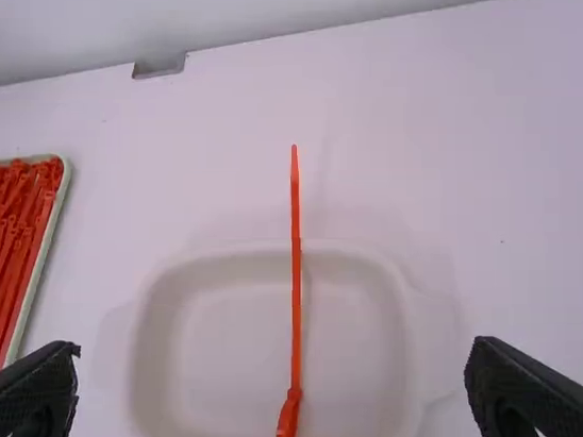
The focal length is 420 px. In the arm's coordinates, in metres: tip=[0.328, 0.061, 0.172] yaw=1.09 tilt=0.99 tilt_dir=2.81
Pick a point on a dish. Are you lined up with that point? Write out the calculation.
Dish: at (207, 358)
Spot straight below the gripper: (346, 417)
Error right in the image ≈ -0.098 m
Error up in the image ≈ 0.041 m
Image right, in the arm's axes = (cos(yaw), sin(yaw)) = (cos(1.09), sin(1.09)) = (0.462, 0.887)
Image up, in the arm's axes = (-sin(yaw), cos(yaw)) = (-0.887, 0.462)
Move = error right · image right + error up · image up = -0.098 · (0.462, 0.887) + 0.041 · (-0.887, 0.462) = (-0.082, -0.068) m
Goal = tip + move = (0.328, 0.061) + (-0.082, -0.068) = (0.246, -0.007) m
Distance to move = √((-0.082)² + (-0.068)²) = 0.107 m
Lined up (within 0.02 m)? 0.107 ≥ 0.02, so no
